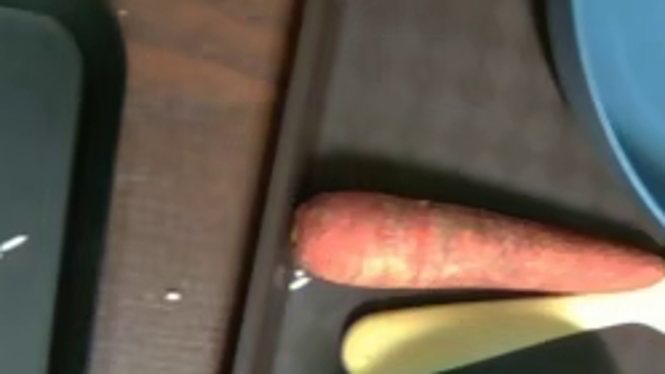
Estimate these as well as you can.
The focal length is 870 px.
I'm about to grab the carrot near column 369, row 239. How wide is it, in m?
0.02 meters

